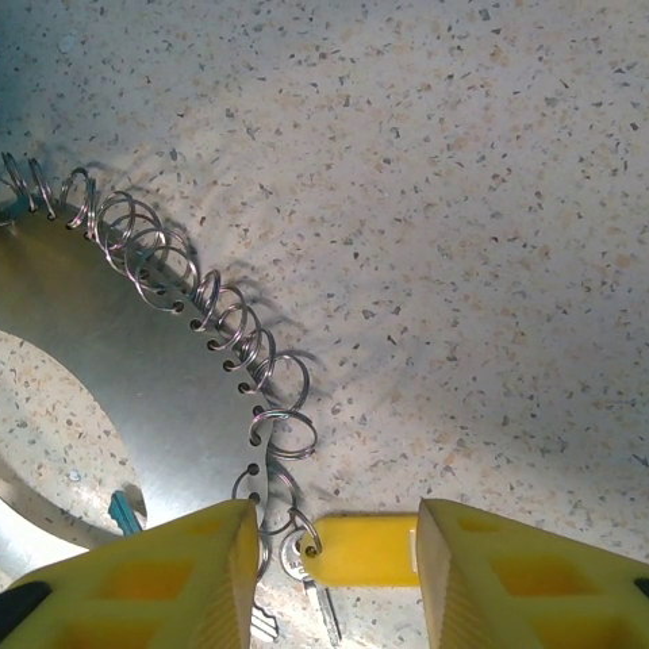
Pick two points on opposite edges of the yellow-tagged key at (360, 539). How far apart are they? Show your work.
Physical span ~ 2.4 cm
Opposite edges: (360, 514), (360, 587)
Span in the image = 587 - 514 = 73 px
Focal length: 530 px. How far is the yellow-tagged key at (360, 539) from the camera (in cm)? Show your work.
Depth = focal length * physical span / span in the image = 530 * 2.4 / 73 = 17.4 cm
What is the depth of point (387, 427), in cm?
17.8
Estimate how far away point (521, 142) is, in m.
0.179
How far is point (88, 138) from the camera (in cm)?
21.0
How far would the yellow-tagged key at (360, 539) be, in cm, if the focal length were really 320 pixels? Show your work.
Depth = focal length * physical span / span in the image = 320 * 2.4 / 73 = 10.5 cm
